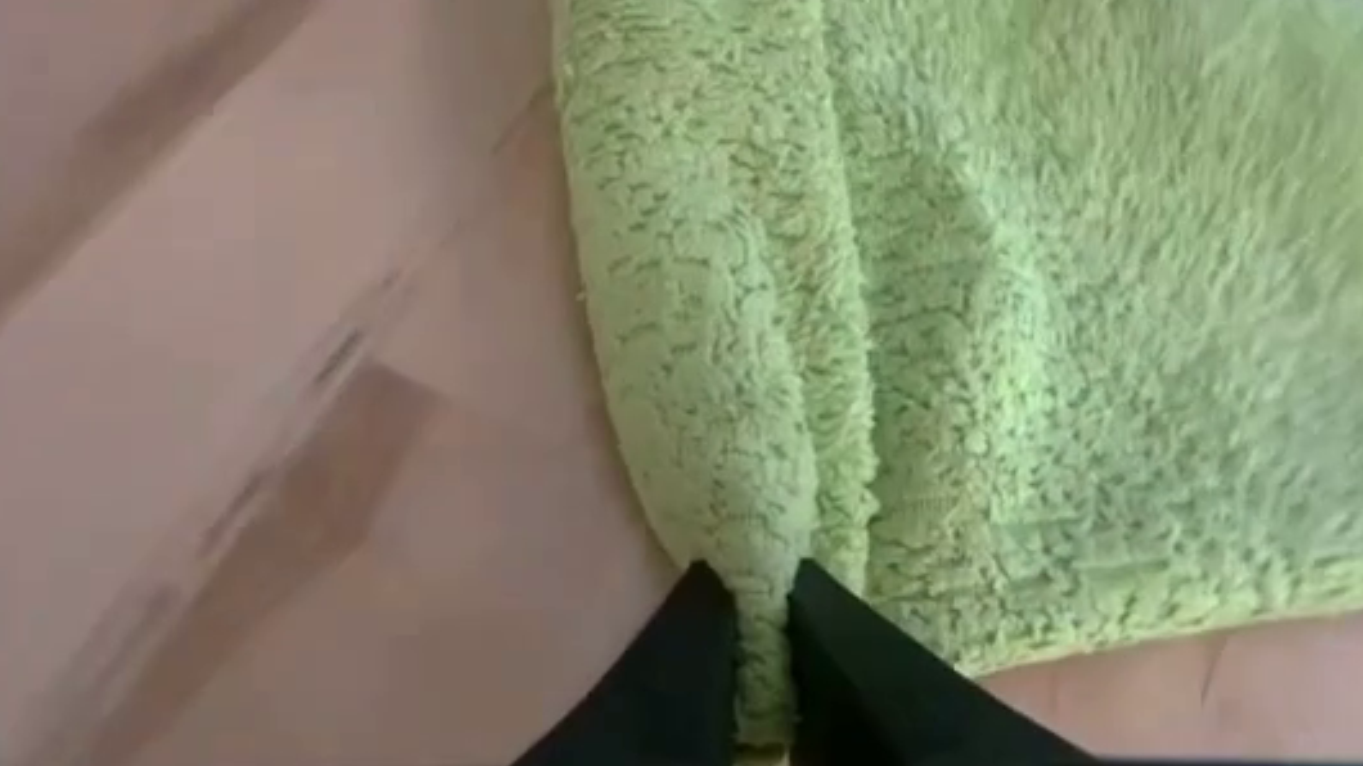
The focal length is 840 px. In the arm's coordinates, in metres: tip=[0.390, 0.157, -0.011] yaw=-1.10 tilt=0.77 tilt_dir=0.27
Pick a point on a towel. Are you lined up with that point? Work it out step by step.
Towel: at (749, 548)
Going straight down, the gripper lands at: (754, 600)
Offset right in the image ≈ -0.003 m
Offset up in the image ≈ 0.006 m
Image right, in the arm's axes = (cos(yaw), sin(yaw)) = (cos(-1.10), sin(-1.10)) = (0.454, -0.891)
Image up, in the arm's axes = (-sin(yaw), cos(yaw)) = (0.891, 0.454)
Move = offset right * image right + offset up * image up = -0.003 * (0.454, -0.891) + 0.006 * (0.891, 0.454) = (0.004, 0.005) m
New position = tip + move = (0.390, 0.157) + (0.004, 0.005) = (0.394, 0.162) m
Length of the move = sqrt(0.004^2 + 0.005^2) = 0.006 m
Lined up (within 0.02 m)? 0.006 < 0.02, so yes
